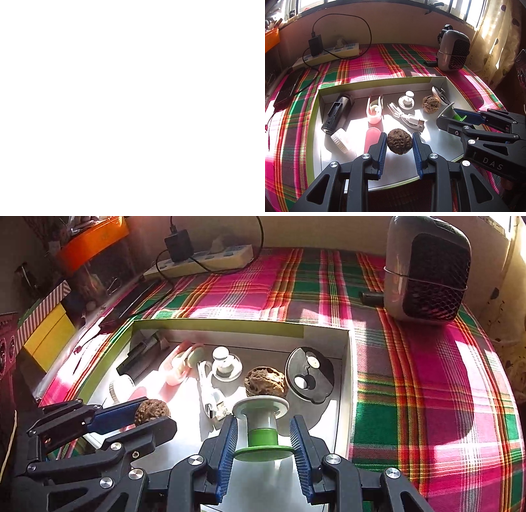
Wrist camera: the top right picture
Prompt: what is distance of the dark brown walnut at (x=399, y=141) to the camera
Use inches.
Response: 4 in

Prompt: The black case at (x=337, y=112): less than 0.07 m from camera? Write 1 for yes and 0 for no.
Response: 0

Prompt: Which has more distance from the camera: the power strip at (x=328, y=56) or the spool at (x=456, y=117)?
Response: the power strip

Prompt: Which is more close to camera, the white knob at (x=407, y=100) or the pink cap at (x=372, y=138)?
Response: the pink cap

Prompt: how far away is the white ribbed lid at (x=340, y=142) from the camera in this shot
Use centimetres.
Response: 10 cm

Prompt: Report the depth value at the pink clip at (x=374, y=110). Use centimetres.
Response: 15 cm

